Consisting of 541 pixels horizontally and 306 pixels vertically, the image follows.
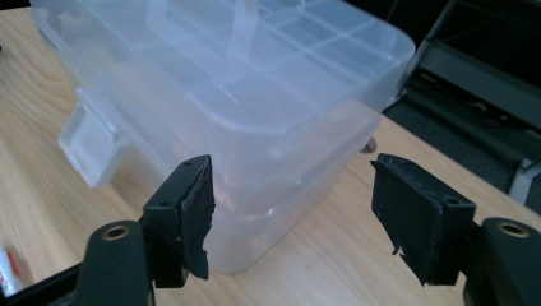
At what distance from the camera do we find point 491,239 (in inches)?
2.32

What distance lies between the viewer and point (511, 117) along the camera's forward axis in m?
1.62

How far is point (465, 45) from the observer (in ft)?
4.93

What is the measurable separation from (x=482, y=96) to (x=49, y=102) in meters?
1.70

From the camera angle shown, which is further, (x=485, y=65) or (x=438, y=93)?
(x=438, y=93)

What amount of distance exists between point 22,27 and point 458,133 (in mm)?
1841

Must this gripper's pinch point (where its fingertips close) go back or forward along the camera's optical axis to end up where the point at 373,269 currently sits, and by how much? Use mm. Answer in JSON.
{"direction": "forward", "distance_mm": 160}

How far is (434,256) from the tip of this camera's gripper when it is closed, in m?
0.06

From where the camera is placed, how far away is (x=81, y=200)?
0.866ft

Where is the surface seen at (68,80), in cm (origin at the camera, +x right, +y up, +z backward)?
(-26.9, 9.6, -36.7)

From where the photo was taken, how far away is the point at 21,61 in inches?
14.84

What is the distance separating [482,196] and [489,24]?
59.43 inches

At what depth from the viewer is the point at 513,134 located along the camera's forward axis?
163.0cm

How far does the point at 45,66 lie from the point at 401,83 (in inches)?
63.97

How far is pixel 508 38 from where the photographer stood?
1392mm

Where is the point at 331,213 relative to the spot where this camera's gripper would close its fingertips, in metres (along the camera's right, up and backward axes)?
(0.059, -0.060, -0.194)

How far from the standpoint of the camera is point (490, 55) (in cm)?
146.5

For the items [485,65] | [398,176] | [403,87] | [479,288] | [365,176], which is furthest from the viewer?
[403,87]

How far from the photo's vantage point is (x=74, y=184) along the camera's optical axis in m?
0.27

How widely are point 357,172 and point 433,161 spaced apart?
0.417 ft

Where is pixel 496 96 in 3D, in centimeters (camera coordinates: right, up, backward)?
(109.9, 27.5, -133.2)

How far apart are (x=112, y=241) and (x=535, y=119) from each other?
5.759ft

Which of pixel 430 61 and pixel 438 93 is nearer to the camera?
pixel 430 61

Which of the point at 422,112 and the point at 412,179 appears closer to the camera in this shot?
the point at 412,179

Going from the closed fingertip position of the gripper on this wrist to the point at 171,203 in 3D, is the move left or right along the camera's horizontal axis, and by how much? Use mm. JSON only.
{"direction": "left", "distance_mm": 33}

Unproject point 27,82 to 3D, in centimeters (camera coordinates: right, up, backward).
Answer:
(-31.2, 9.1, -35.4)

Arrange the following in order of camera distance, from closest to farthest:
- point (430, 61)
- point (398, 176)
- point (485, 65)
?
1. point (398, 176)
2. point (485, 65)
3. point (430, 61)
